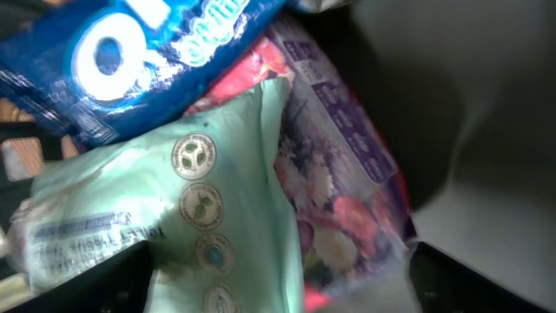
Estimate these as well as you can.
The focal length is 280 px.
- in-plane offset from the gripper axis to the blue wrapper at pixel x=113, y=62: Left: 5.3 cm, up: 6.0 cm.
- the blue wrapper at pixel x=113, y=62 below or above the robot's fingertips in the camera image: Above.
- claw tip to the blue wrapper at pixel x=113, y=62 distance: 8.4 cm.
